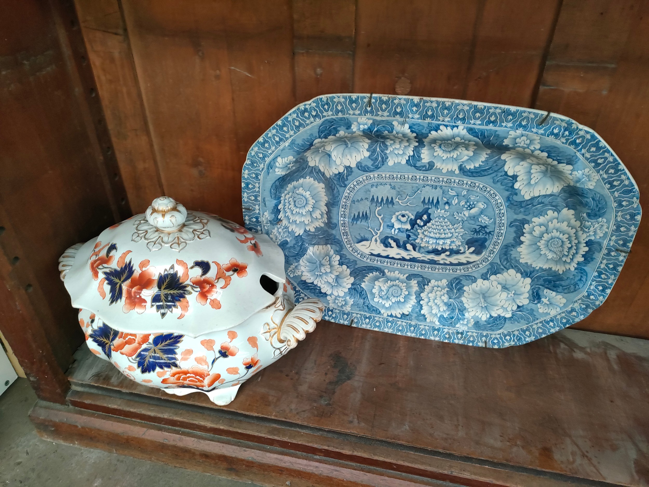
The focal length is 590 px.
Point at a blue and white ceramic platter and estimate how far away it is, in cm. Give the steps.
Pixel: (443, 214)
Edge pixels: (242, 185), (631, 240)
Apparent size = sqrt((631 - 242)^2 + (240 - 185)^2) = 393 px
Physical size ≈ 47.5 cm
Depth = focal length * physical size / apparent size = 590 * 47.5 / 393 = 71.3 cm
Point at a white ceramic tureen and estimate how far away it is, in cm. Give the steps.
Pixel: (186, 300)
Edge pixels: (59, 269), (310, 331)
Apparent size = sqrt((310 - 59)^2 + (331 - 269)^2) = 259 px
Physical size ≈ 28.4 cm
Depth = focal length * physical size / apparent size = 590 * 28.4 / 259 = 64.7 cm
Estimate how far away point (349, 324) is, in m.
0.796
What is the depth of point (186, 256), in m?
0.639
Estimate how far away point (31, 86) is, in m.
0.642
